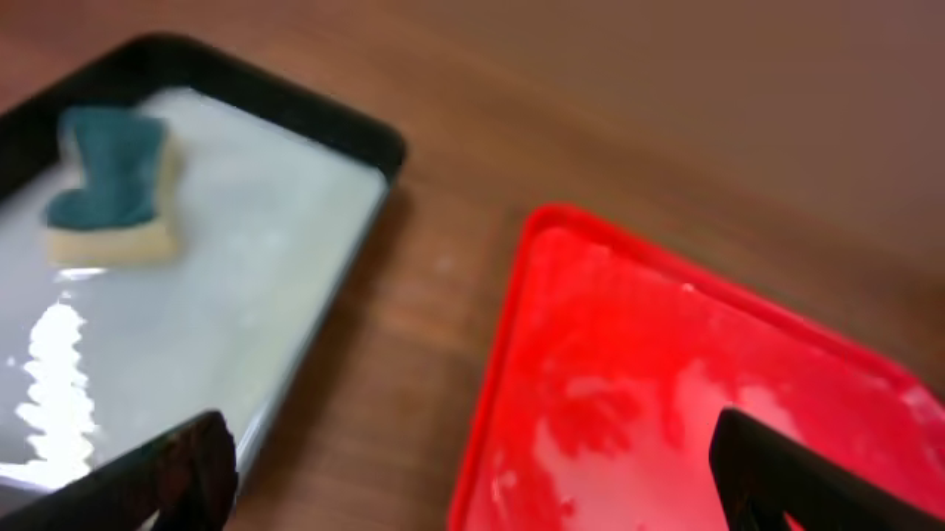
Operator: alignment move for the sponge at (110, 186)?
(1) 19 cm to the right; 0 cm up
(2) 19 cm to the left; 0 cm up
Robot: (2) 19 cm to the left; 0 cm up
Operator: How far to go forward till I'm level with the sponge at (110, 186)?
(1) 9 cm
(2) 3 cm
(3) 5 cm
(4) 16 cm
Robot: (4) 16 cm
